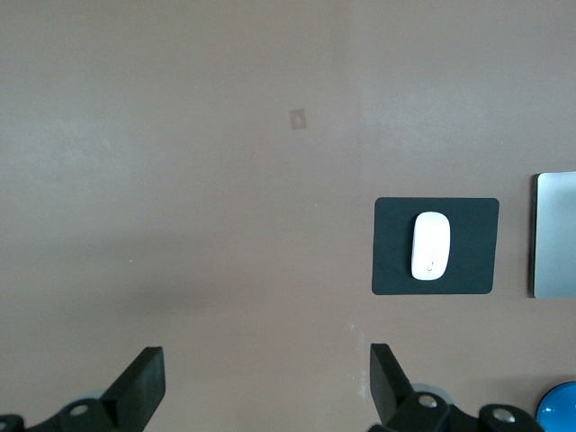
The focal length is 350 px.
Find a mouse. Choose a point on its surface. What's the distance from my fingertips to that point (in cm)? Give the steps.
Where the fingertips would meet: at (268, 351), depth ≈ 16.4 cm
Mouse: at (430, 243), depth ≈ 55.9 cm
Ahead = object depth − fingertip depth = 55.9 − 16.4 = 39.5 cm
Right of the fingertips ≈ 23.5 cm
Down from the fingertips ≈ -2.4 cm
Total distance = √(ahead² + right² + down²) = √(39.5² + 23.5² + (-2.4)²) = 46.0 cm
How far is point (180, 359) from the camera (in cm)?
58.5
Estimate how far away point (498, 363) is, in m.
0.608
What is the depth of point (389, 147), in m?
0.550
